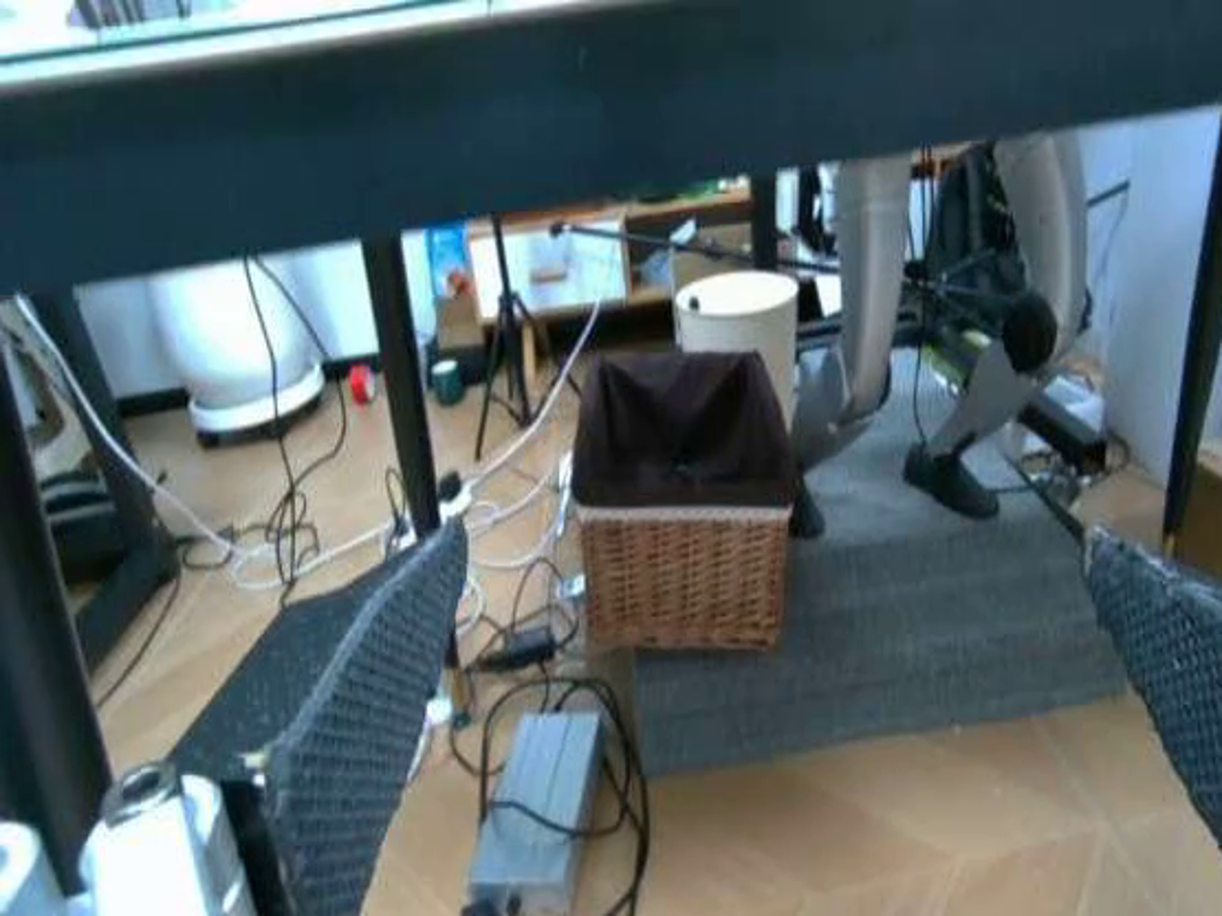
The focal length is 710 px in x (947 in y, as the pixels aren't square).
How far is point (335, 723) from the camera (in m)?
0.08
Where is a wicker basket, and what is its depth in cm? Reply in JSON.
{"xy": [685, 531], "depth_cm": 101.0}
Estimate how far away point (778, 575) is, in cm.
105.3
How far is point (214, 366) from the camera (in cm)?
209.7
